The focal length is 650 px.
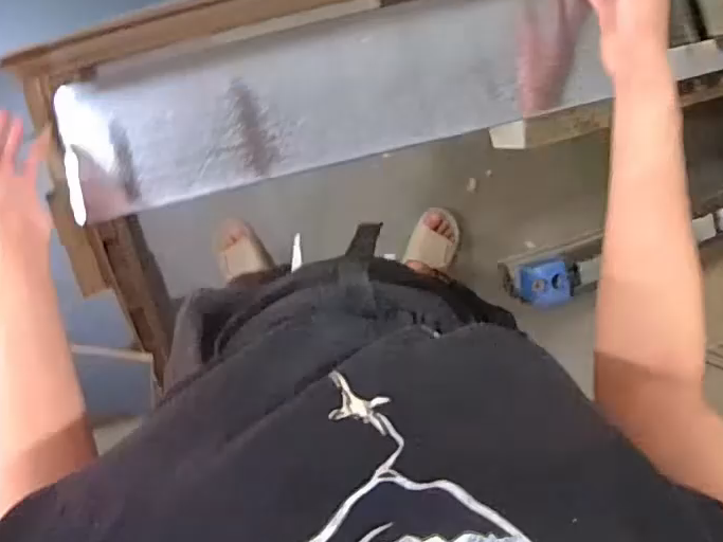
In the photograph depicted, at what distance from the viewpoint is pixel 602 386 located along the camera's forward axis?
0.454 metres

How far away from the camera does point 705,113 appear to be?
156.8cm

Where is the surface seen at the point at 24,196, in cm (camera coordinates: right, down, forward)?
(-27.5, -5.3, 48.0)

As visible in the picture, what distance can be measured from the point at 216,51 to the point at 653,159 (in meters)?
0.393

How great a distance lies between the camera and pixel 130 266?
1.370 meters

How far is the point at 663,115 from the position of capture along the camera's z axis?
440 millimetres

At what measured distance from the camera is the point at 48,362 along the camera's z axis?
44.4cm

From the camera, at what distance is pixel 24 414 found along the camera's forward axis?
16.43 inches

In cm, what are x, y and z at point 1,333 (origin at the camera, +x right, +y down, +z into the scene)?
(-26.5, 5.7, 43.4)

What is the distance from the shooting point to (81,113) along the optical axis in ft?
1.897

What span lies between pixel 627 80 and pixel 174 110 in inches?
15.79

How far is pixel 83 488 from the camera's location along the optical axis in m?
0.258

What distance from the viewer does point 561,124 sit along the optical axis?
3.011ft

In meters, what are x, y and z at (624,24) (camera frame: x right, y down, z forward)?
(0.204, -0.178, 0.439)
